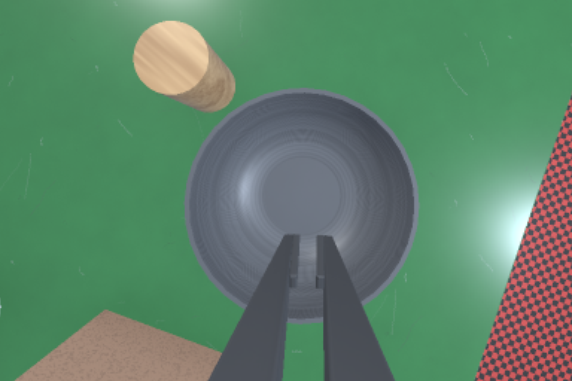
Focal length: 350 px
Where is the cylinder at [183, 67] relative to my fingertips, in my own frame in centimeters? Use signs: + is right and down and forward. -7.1, -2.6, 10.4
left or right for the point at [75, 259] left
What's the along-axis gap between the gripper tips and the bowl at [303, 189] in centimeters? 13.5
